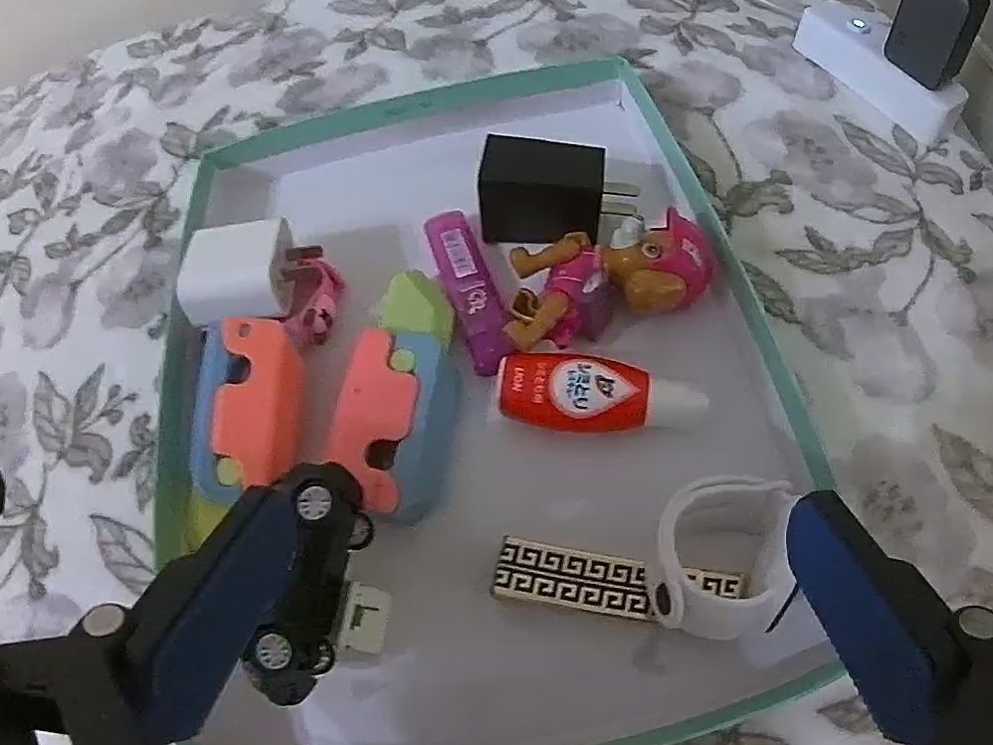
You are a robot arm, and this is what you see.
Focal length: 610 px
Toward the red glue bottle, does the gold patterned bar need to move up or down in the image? up
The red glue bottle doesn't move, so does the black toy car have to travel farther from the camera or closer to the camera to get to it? farther
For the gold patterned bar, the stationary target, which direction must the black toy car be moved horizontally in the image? right
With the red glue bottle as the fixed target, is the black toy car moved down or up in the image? up
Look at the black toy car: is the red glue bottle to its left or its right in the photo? right
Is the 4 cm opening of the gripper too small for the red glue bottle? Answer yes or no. no
